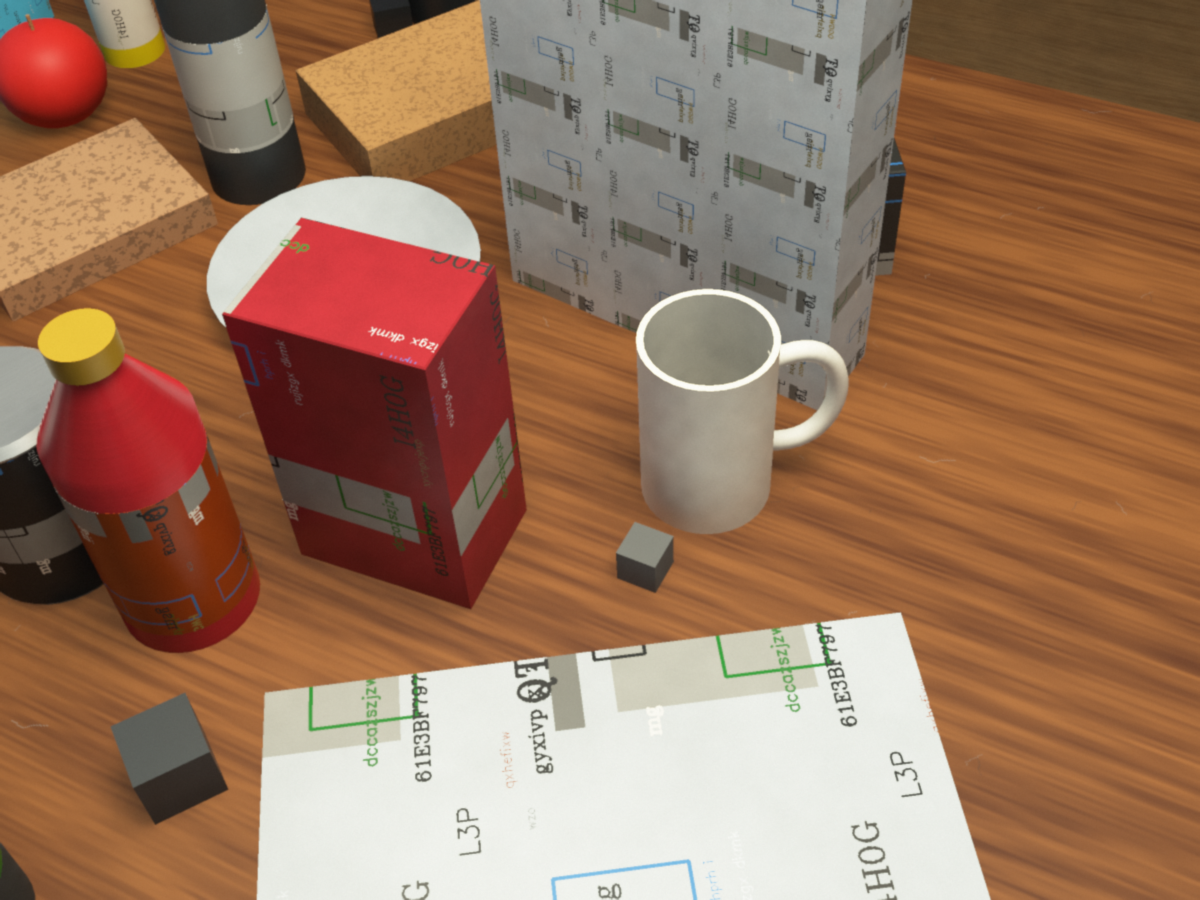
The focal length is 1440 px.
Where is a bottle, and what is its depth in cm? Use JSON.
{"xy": [143, 489], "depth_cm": 59.4}
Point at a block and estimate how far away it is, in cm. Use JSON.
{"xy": [169, 758], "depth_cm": 60.5}
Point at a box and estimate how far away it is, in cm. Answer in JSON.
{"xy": [406, 97], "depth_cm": 90.3}
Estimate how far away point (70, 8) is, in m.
1.054
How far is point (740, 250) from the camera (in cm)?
71.4
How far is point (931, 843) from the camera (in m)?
0.601
